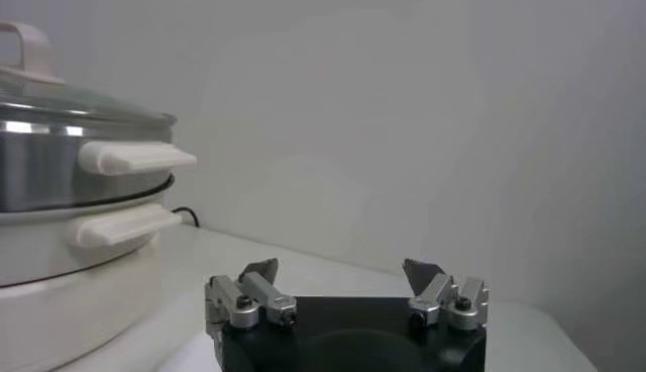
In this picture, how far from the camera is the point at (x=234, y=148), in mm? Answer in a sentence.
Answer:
From the lens, the point at (x=234, y=148) is about 618 millimeters away.
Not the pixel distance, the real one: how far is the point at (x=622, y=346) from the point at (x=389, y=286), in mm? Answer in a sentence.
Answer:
As the crow flies, the point at (x=622, y=346) to the point at (x=389, y=286) is 369 millimeters.
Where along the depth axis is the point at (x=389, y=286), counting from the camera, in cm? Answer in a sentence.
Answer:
Seen from the camera, the point at (x=389, y=286) lies at a depth of 54.3 centimeters.
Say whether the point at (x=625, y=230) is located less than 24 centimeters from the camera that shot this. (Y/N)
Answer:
N
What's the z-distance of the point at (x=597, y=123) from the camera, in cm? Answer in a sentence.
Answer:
The point at (x=597, y=123) appears at a camera distance of 47.2 centimeters.
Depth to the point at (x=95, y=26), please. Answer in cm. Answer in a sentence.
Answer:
The point at (x=95, y=26) sits 65.3 centimeters from the camera.
